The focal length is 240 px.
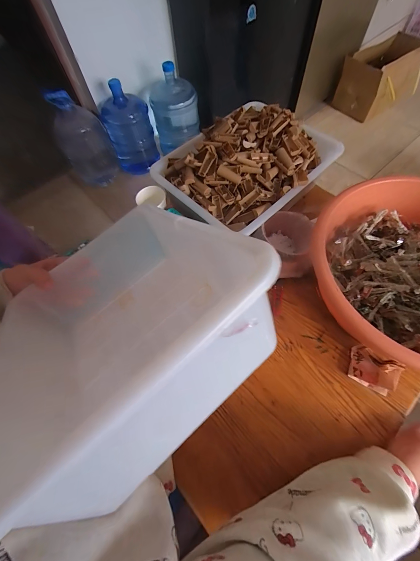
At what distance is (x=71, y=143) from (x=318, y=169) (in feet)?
4.32

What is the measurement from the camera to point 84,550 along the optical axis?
163 millimetres

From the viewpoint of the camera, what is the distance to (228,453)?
40.5cm

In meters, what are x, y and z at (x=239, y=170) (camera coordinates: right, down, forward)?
(0.058, -0.219, 0.480)

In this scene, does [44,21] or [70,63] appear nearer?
[44,21]

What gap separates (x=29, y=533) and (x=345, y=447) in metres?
0.42

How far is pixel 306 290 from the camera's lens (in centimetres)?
51.8

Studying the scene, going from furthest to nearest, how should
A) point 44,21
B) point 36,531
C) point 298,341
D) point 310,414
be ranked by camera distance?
point 44,21 > point 298,341 > point 310,414 > point 36,531

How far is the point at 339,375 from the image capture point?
1.458ft

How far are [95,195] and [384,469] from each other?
1.76 meters

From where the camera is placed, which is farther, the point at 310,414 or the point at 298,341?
the point at 298,341

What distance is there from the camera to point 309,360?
45.8 centimetres

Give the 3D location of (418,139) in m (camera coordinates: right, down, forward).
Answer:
(1.301, -0.881, 1.513)

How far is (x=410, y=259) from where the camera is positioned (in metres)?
0.43

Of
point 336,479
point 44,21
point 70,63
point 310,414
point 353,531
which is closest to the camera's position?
point 353,531

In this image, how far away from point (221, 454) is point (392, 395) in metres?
0.31

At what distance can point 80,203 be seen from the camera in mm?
1352

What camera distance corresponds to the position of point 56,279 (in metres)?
0.38

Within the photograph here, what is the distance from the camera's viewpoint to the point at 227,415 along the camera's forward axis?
42.5cm

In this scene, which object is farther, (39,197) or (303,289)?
(39,197)

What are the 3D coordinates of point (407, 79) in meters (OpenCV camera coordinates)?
(1.157, -1.179, 1.419)

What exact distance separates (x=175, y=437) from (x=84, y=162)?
157.2cm

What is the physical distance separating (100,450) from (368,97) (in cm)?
208.8
